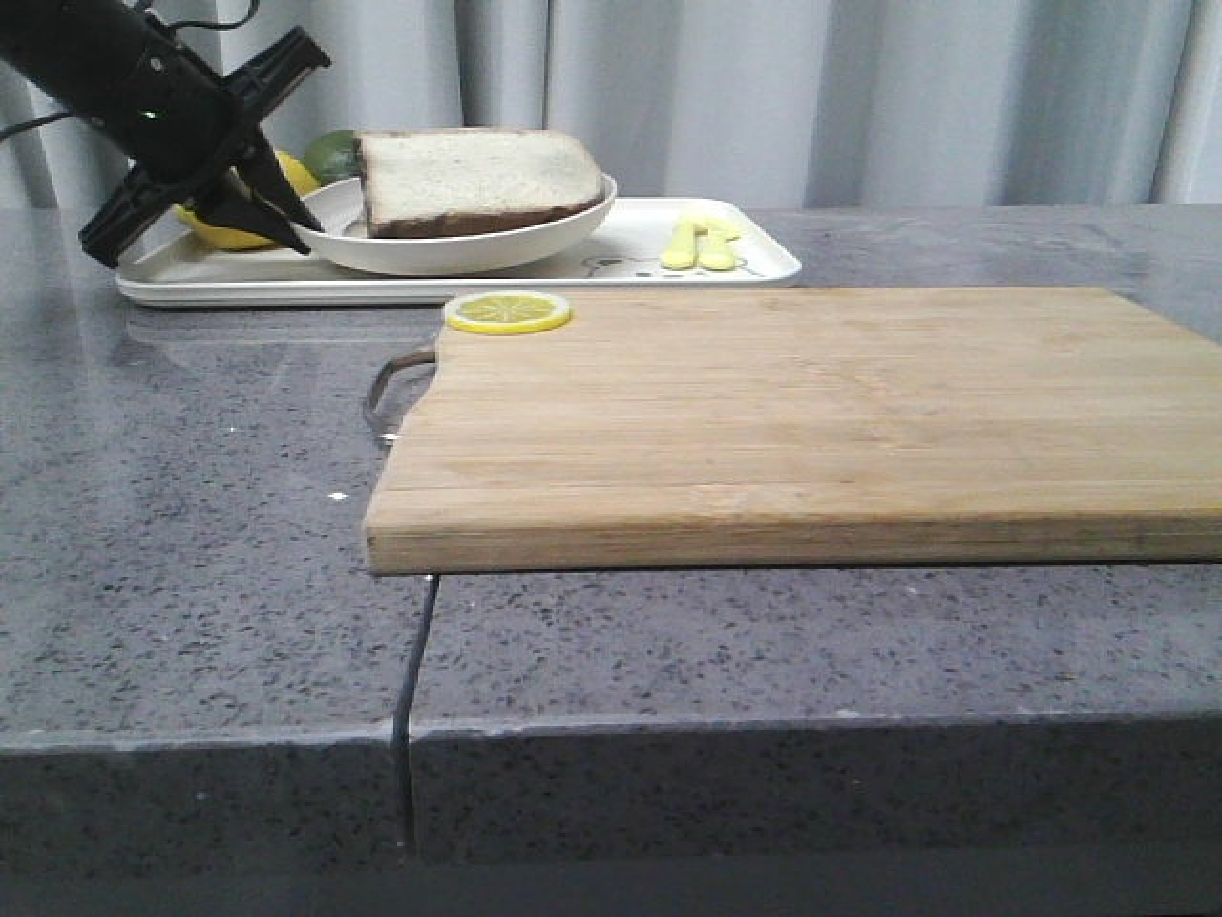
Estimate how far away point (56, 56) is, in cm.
41.6
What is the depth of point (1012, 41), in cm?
76.8
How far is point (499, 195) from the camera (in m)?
0.526
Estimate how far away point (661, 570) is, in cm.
25.9
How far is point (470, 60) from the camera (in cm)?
80.0
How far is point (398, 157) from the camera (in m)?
0.548
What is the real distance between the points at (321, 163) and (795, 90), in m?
0.385
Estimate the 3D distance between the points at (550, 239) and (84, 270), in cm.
50.8
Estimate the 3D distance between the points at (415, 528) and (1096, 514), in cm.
18.7
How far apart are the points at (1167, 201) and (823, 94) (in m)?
0.309
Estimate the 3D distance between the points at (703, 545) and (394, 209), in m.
0.327
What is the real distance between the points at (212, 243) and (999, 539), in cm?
52.3
